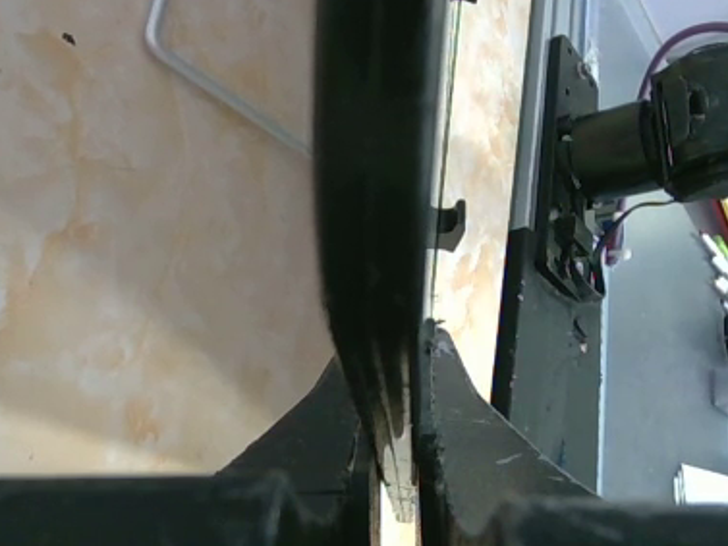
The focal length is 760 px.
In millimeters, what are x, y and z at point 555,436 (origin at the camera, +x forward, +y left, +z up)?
(455, -116, -99)

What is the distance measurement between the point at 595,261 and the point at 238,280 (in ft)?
1.08

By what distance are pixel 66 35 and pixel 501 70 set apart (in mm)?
316

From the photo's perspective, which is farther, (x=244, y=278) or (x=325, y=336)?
(x=325, y=336)

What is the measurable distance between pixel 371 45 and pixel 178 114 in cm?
22.8

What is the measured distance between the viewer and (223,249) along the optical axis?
0.889ft

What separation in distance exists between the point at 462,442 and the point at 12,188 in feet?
0.55

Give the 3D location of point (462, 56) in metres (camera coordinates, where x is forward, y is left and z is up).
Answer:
(0.443, -0.059, 0.129)

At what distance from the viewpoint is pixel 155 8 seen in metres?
0.26

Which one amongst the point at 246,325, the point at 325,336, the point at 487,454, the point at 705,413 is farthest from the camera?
the point at 705,413

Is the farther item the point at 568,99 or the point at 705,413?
the point at 705,413

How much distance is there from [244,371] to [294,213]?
2.75 inches

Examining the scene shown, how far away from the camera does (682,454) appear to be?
652mm

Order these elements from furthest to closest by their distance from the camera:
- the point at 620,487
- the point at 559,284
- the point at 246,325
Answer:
the point at 620,487, the point at 559,284, the point at 246,325

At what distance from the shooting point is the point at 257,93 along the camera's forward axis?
0.971ft

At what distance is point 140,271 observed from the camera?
0.793 ft

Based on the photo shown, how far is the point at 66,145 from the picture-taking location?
0.23 meters

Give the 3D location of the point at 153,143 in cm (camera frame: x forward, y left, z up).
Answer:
(25.3, 7.0, 4.3)

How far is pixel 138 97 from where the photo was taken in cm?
25.0

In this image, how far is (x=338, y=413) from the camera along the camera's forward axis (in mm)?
101

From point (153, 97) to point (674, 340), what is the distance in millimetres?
571

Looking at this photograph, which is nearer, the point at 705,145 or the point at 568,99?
the point at 705,145

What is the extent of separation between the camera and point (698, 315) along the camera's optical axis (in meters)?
0.76
